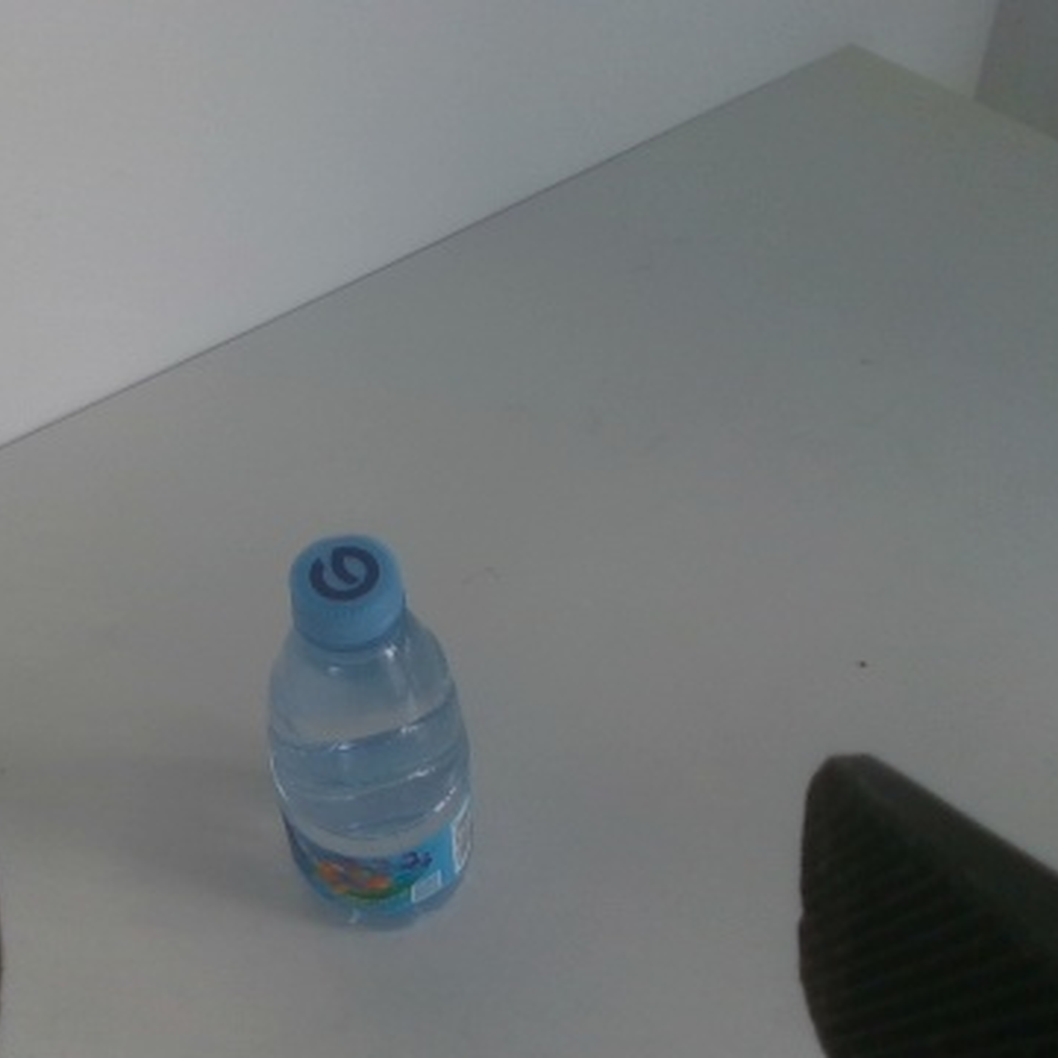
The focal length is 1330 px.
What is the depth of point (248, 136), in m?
0.645
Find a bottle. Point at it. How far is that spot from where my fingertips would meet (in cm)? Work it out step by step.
Where the fingertips would meet: pixel (410, 876), depth ≈ 11.9 cm
Bottle: pixel (371, 750), depth ≈ 39.4 cm
Forward = object depth − fingertip depth = 39.4 − 11.9 = 27.5 cm
Right of the fingertips ≈ -0.2 cm
Down from the fingertips ≈ 3.4 cm
Straight-line distance = √(forward² + right² + down²) = √(27.5² + (-0.2)² + 3.4²) = 27.7 cm
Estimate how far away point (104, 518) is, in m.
0.636
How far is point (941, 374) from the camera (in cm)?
64.3
